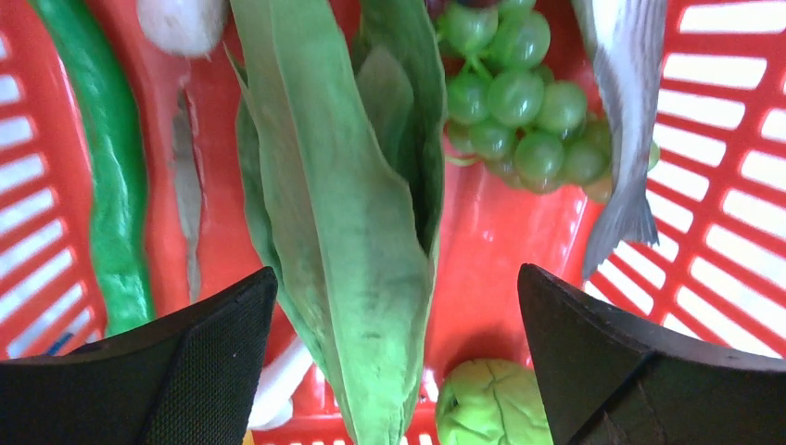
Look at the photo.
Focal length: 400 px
### If this photo were flipped vertically, would the grey fish located at (620, 23) appear on the right or left side of the gripper?
Options: right | left
right

### Suppose the left side of the image were blacked out. Would the part of the red basket located at (703, 283) be hidden?
Options: no | yes
no

